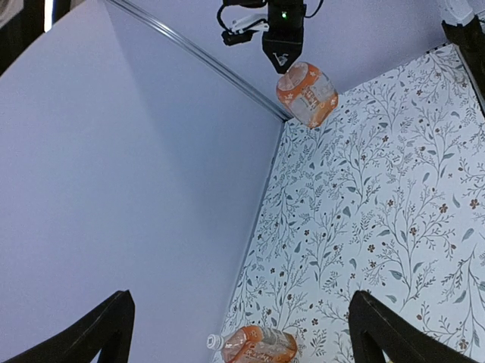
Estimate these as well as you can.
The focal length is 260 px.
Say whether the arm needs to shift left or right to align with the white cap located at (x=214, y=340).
The answer is left.

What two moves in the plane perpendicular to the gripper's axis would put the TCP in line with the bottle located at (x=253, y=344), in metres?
Aligning the claw with the bottle located at (x=253, y=344) in gripper coordinates takes 0.024 metres right and 0.380 metres down.

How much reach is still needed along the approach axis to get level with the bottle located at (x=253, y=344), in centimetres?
Around 18.3 centimetres forward.

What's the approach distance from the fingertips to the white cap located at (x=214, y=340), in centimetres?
About 17.8 centimetres along the axis.

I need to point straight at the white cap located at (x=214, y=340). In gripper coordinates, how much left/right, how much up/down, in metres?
It's 0.048 metres left and 0.357 metres down in the gripper's frame.

